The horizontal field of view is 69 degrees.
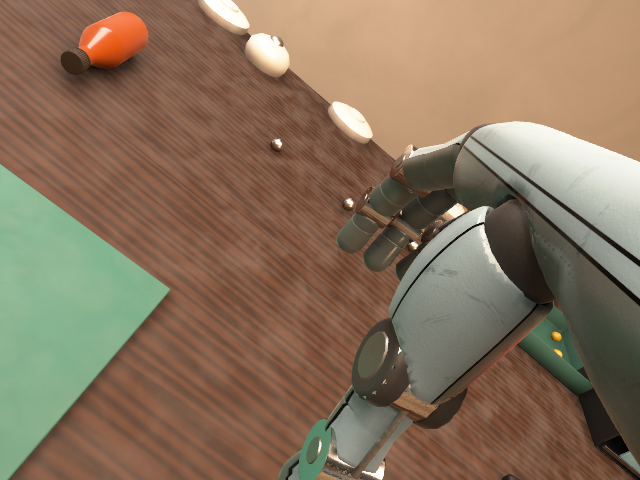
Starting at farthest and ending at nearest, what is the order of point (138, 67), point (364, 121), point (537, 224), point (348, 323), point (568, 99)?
point (568, 99) → point (364, 121) → point (138, 67) → point (348, 323) → point (537, 224)

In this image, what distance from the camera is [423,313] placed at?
11.0 cm

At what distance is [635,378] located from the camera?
0.200ft

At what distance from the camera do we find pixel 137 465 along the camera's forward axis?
0.365 meters

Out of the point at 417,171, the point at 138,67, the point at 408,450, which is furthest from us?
the point at 138,67

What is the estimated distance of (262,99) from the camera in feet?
3.162

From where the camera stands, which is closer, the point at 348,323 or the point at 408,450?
the point at 408,450

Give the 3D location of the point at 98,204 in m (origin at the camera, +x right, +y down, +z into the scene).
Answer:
(-0.242, -0.039, 0.511)

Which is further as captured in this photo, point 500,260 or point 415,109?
point 415,109

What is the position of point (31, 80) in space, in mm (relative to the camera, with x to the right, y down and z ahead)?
(-352, -195, 571)

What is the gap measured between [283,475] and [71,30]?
2.490 ft

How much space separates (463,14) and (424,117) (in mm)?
454

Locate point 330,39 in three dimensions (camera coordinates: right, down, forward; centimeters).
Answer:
(4.8, -91.2, 212.8)

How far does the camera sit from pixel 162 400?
412mm

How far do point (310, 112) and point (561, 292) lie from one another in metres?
1.051

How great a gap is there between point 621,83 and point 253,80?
1732 mm

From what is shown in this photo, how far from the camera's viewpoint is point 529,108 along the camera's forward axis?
2.085 meters

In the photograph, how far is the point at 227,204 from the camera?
0.657 metres

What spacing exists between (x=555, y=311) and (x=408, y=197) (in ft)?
3.577

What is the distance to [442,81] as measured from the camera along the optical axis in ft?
6.923

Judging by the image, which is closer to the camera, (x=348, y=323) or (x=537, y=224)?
(x=537, y=224)

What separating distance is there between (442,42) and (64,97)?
1811 millimetres

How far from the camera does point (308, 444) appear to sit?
13.9 cm
